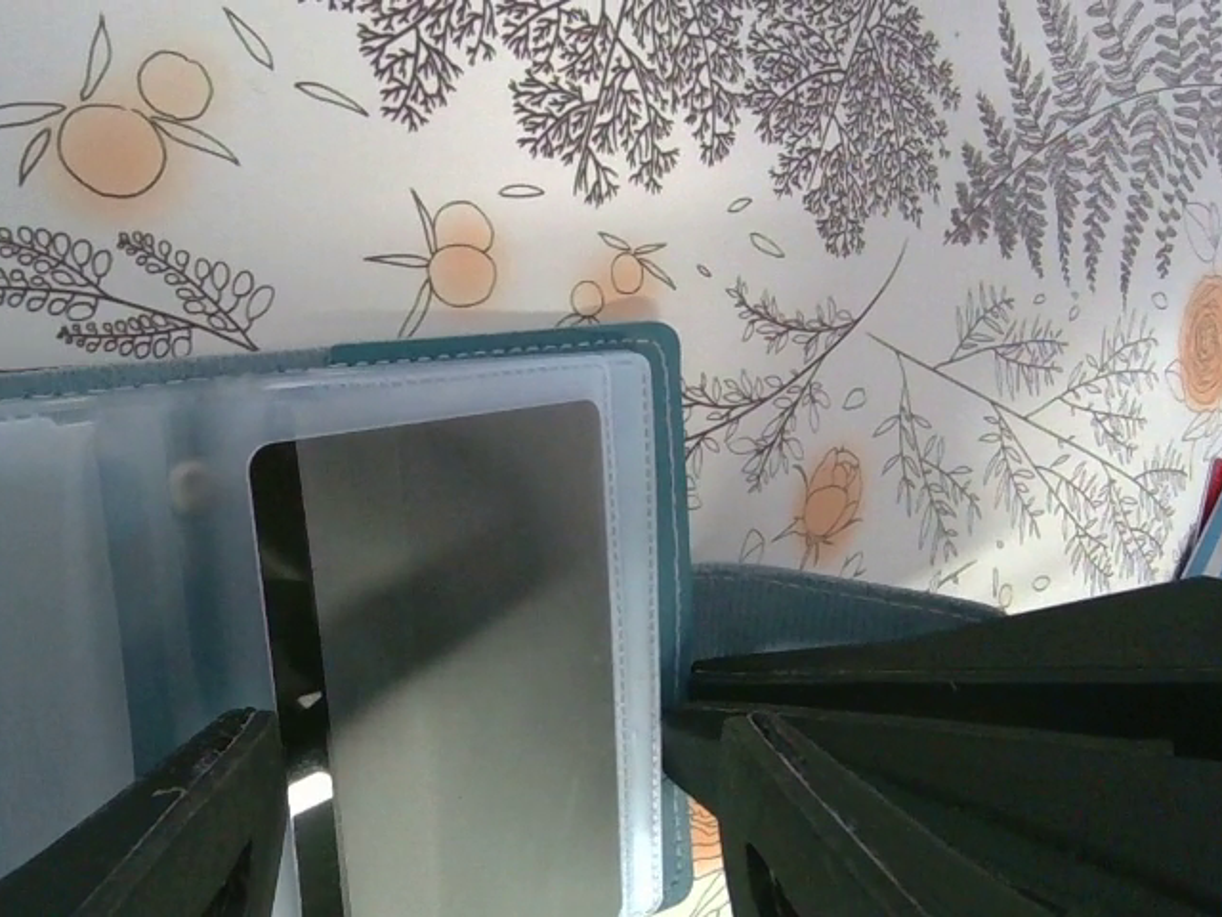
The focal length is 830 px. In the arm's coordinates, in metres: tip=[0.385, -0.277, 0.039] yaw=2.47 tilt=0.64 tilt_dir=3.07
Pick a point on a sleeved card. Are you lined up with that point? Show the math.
Sleeved card: at (470, 612)
Where the gripper would land if lowered straight down: (433, 702)
Offset right in the image ~ 0.006 m
Offset up in the image ~ 0.011 m
Image right, in the arm's axes = (cos(yaw), sin(yaw)) = (cos(2.47), sin(2.47)) = (-0.783, 0.622)
Image up, in the arm's axes = (-sin(yaw), cos(yaw)) = (-0.622, -0.783)
Move = offset right * image right + offset up * image up = 0.006 * (-0.783, 0.622) + 0.011 * (-0.622, -0.783) = (-0.012, -0.005) m
New position = tip + move = (0.385, -0.277) + (-0.012, -0.005) = (0.373, -0.282) m
Length of the move = sqrt((-0.012)**2 + (-0.005)**2) = 0.013 m
Lined up (within 0.02 m)? 0.013 < 0.02, so yes
